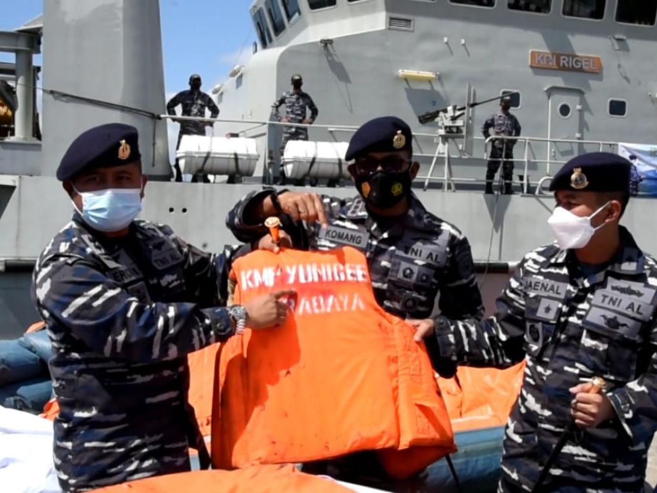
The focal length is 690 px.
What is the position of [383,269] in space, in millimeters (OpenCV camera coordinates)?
(162, 67, 2012)

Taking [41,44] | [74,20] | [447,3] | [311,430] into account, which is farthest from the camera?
[447,3]

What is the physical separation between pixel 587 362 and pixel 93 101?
4639mm

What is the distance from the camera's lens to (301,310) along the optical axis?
5.57ft

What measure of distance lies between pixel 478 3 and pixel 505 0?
311 mm

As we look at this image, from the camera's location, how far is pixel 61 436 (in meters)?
1.66

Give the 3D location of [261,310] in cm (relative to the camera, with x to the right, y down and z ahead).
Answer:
(-16, 15, 162)

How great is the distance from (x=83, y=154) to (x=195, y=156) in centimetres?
406

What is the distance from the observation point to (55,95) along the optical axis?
17.7 ft

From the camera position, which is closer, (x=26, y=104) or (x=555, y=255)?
(x=555, y=255)

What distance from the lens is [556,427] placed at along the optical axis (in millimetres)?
1763

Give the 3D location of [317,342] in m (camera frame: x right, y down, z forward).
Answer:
(-0.03, 0.23, 1.68)

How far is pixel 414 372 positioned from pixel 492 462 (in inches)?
72.1

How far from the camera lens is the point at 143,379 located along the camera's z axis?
65.1 inches

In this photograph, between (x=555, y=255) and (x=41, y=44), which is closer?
(x=555, y=255)

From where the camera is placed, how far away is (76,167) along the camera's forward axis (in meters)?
1.66

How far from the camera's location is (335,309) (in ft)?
5.66

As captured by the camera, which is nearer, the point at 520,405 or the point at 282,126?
the point at 520,405

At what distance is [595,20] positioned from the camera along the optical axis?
8121mm

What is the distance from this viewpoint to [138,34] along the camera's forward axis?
546 centimetres

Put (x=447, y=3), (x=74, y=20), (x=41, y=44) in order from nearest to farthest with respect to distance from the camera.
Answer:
(x=74, y=20) < (x=41, y=44) < (x=447, y=3)

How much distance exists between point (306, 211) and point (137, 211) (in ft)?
1.45

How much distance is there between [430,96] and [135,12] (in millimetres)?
3421
